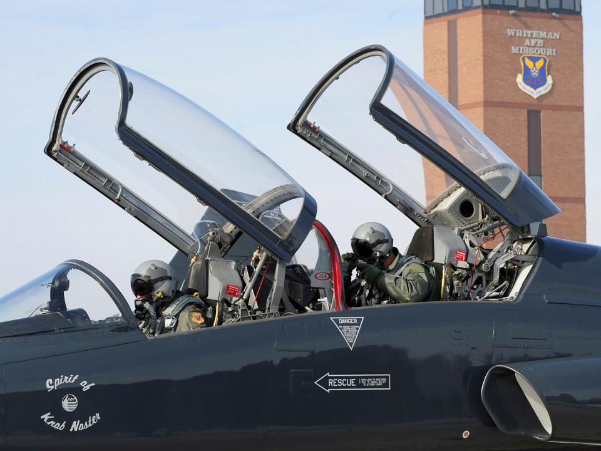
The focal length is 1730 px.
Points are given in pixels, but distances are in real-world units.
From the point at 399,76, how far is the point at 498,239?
383cm

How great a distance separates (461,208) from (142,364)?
17.9 ft

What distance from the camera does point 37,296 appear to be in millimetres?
13031

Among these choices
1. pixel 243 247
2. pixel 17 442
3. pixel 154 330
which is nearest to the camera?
pixel 17 442

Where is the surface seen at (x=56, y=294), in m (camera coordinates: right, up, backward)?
(-1.84, -0.52, -13.03)

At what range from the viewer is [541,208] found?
51.5ft

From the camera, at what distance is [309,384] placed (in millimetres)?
13148

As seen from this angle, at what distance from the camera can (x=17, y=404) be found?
11.8m

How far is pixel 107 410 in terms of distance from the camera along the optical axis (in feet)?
39.8

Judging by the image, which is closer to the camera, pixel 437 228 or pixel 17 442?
pixel 17 442

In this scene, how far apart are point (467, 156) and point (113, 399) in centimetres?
462

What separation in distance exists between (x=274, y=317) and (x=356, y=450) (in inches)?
47.9

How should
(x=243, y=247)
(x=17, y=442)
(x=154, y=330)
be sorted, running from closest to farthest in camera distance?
(x=17, y=442) → (x=154, y=330) → (x=243, y=247)

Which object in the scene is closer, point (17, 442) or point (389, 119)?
point (17, 442)

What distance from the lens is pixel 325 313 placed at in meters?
13.6

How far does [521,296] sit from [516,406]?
1.16 meters

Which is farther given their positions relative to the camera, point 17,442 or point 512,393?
point 512,393

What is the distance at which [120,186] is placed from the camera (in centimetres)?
1653

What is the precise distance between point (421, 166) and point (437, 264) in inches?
55.8

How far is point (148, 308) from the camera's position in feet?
46.3

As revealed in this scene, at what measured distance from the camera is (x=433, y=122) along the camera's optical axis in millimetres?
15445

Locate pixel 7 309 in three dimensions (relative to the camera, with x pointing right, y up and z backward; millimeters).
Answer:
(-2194, -631, -12953)

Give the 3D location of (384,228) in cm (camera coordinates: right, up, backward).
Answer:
(80, -3, -1637)
